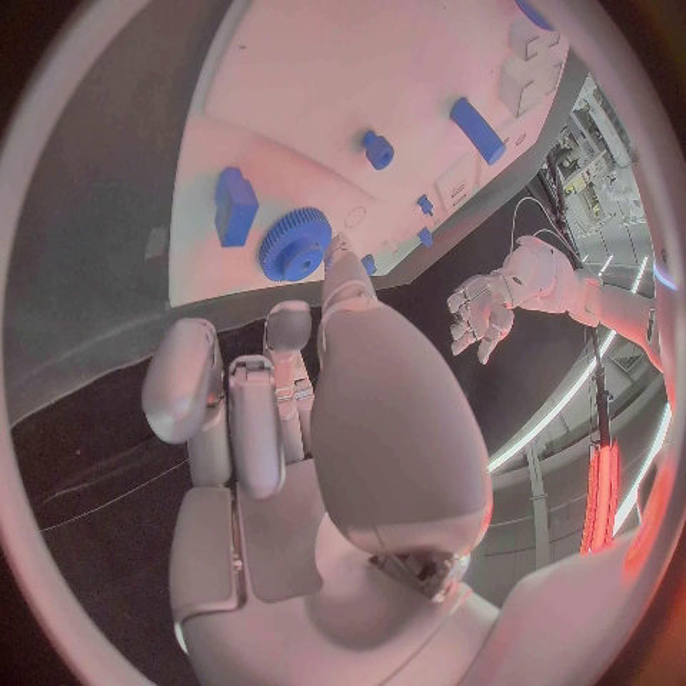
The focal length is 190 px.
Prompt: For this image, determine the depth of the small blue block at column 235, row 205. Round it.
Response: 6 cm

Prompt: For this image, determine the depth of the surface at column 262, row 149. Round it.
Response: 7 cm

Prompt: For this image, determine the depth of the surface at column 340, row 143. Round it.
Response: 8 cm

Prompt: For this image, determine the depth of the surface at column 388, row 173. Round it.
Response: 12 cm

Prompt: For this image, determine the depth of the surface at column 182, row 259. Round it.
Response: 9 cm

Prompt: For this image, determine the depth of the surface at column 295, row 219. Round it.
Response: 12 cm

